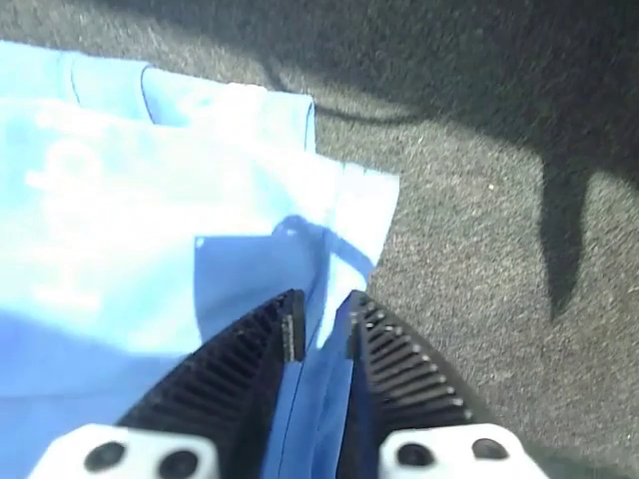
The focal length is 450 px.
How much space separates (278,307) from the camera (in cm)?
12.6

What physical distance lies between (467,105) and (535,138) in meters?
0.029

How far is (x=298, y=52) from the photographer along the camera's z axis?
16.0cm

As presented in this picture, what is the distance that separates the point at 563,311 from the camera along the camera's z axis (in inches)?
7.22

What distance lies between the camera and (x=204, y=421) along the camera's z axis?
0.084 metres

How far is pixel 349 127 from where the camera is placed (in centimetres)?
16.5

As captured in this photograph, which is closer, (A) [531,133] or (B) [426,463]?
(B) [426,463]

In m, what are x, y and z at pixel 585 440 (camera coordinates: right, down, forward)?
(0.118, 0.090, 0.197)

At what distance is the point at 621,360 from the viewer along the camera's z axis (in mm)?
189

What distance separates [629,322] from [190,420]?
0.599ft

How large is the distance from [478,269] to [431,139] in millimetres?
55

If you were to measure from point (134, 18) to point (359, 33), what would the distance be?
78mm

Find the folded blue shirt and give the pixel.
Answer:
(151, 200)

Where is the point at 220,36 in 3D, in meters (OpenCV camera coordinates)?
(-0.033, -0.068, 0.158)

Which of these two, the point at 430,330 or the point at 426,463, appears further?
the point at 430,330

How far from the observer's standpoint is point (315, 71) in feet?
0.528

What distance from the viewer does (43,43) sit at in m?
0.156
